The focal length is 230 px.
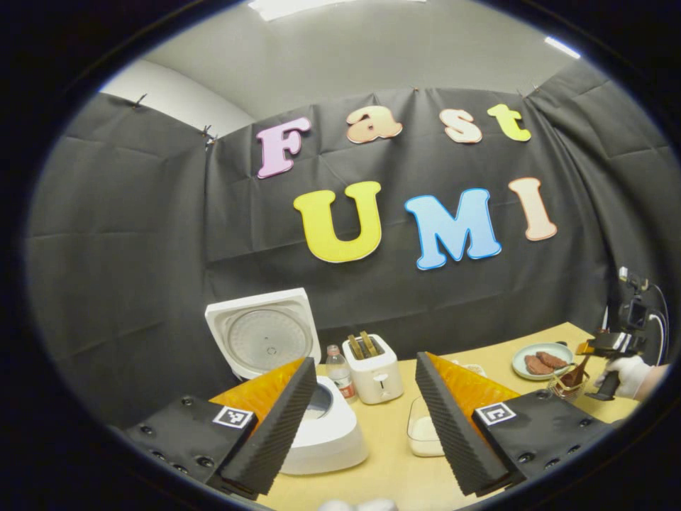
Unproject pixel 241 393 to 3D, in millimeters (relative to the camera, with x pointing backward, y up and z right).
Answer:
(-89, -81, -54)

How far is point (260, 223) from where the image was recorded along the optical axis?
97.3 cm

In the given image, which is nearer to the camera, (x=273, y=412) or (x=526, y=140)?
(x=273, y=412)

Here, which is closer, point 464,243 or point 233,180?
point 464,243

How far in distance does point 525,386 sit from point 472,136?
1138 mm

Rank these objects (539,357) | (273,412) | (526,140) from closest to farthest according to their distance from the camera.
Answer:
(273,412) → (539,357) → (526,140)

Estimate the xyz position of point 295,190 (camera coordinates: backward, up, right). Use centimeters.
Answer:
(-94.8, 32.3, -20.2)

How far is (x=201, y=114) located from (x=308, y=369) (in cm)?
248.6

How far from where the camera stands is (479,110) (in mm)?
751

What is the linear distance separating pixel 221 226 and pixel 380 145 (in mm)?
861

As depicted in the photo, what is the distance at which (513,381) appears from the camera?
1.341 feet

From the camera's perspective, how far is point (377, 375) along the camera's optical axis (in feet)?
1.759

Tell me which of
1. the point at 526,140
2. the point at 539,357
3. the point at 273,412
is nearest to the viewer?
the point at 273,412

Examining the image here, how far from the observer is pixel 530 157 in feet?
2.274

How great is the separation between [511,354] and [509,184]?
0.786m

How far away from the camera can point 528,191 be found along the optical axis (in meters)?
0.702

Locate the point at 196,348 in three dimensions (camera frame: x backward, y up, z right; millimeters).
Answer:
(-771, -457, -648)

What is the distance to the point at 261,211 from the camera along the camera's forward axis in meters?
0.975

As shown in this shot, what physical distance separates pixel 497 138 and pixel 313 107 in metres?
0.941

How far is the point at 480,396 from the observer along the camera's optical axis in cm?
7.2

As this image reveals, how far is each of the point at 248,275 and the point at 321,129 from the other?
2.788 feet

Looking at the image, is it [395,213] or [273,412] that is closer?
[273,412]

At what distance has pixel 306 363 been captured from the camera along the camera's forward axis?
0.446 ft
